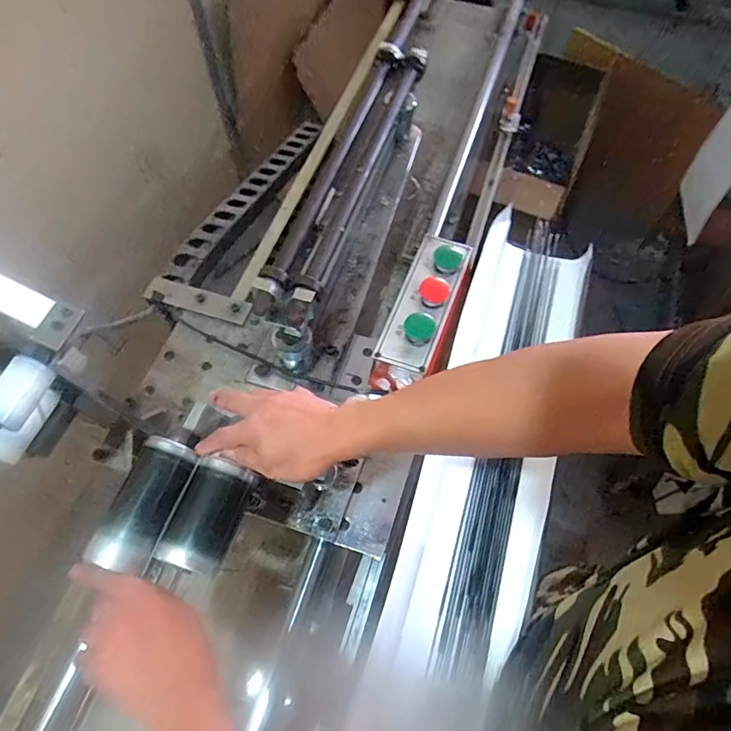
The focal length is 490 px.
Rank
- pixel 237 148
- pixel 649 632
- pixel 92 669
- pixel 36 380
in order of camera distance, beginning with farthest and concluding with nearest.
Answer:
1. pixel 237 148
2. pixel 36 380
3. pixel 92 669
4. pixel 649 632

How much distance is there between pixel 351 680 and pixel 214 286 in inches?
56.71

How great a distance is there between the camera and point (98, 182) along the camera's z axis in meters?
1.58

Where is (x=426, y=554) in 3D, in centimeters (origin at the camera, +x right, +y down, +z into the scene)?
(8.5, 26.4, 65.0)

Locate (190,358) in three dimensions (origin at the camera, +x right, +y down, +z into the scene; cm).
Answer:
(-25.5, -0.6, 72.1)

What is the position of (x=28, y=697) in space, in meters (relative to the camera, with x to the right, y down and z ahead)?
(-0.419, 0.415, 0.574)

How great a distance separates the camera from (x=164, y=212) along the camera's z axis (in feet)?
5.77

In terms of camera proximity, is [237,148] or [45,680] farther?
[237,148]

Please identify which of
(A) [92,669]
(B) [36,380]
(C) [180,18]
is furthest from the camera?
(C) [180,18]

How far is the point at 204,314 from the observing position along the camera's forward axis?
76.1 centimetres

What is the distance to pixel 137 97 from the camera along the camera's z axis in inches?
67.16

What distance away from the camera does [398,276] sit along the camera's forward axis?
2.989 feet

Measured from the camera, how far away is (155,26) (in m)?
1.50

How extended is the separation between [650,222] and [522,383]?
56.85 inches

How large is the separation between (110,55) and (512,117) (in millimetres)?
1258

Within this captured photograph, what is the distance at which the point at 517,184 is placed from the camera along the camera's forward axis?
1453 mm

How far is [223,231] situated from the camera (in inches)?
34.67

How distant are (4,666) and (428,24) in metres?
2.03

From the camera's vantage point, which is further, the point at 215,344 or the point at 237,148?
the point at 237,148

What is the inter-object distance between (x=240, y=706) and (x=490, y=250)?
760 millimetres

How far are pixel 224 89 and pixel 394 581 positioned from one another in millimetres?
1597

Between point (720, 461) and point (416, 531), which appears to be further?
point (416, 531)

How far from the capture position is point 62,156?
4.795 feet
